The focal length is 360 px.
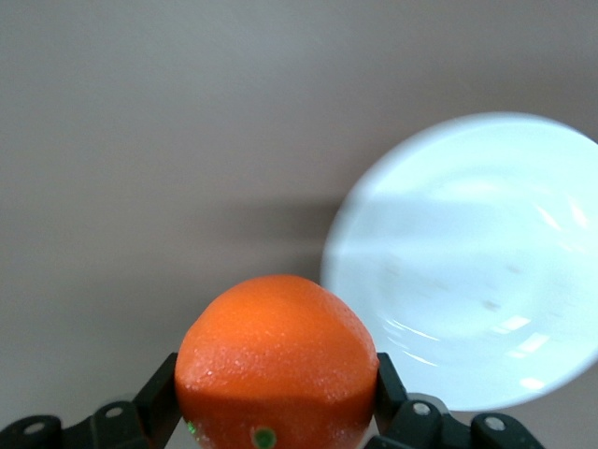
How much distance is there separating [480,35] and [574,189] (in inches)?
4.92

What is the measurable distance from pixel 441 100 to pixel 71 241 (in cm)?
29.9

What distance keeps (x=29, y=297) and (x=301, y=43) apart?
0.964 feet

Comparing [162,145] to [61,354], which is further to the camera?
[61,354]

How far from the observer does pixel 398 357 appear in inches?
11.66

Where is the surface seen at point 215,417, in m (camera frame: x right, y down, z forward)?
(-0.030, 0.065, 0.124)

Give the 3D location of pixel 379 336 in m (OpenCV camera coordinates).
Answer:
(0.063, 0.086, 0.290)

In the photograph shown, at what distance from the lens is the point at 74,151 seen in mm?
263

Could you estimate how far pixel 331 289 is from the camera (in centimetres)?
27.1

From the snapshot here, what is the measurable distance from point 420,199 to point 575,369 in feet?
0.655

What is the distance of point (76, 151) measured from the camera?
0.263 m

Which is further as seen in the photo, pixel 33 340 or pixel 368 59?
pixel 33 340

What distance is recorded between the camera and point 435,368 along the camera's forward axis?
0.997ft

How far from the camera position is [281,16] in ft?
0.786

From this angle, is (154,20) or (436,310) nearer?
(154,20)

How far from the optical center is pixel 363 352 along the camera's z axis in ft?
0.445

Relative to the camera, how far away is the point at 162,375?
0.133 meters
